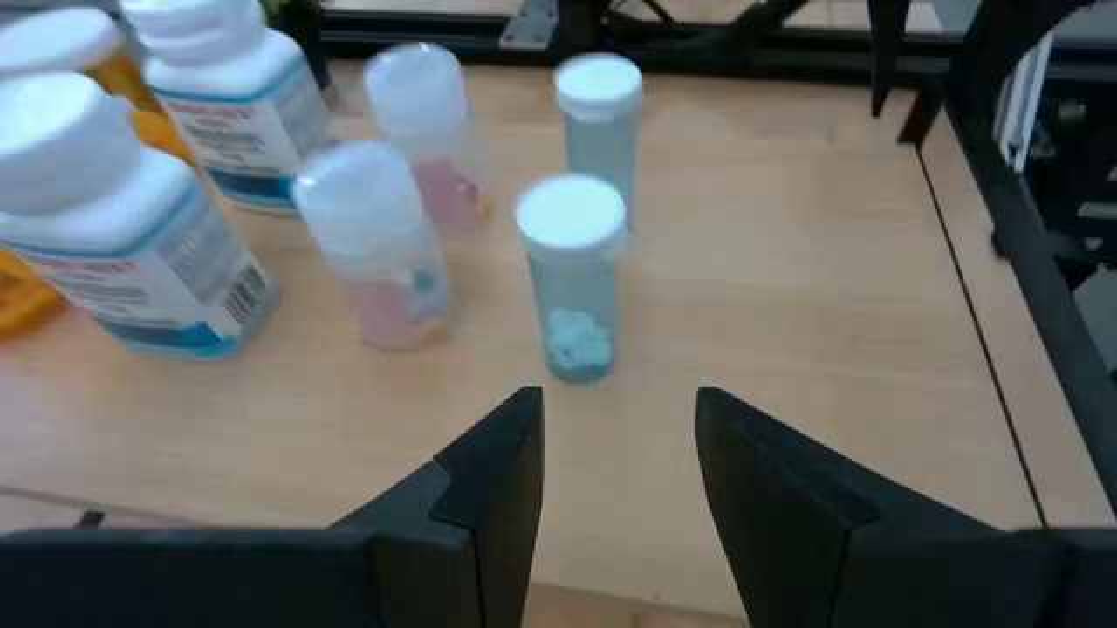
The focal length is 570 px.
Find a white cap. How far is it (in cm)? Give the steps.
Position in the image: (599, 79)
Endpoints: (555, 87), (641, 87)
Size in the image = 641 − 555 = 86 px
Physical size ≈ 2.5 cm
Distance = focal length × physical size / size in the image = 570 × 2.5 / 86 = 16.6 cm
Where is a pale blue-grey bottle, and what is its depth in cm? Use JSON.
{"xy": [571, 206], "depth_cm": 13.6}
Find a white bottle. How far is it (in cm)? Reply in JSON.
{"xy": [114, 225], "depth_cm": 14.5}
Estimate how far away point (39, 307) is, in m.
0.201
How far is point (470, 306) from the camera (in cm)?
19.4
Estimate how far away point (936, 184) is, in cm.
21.5
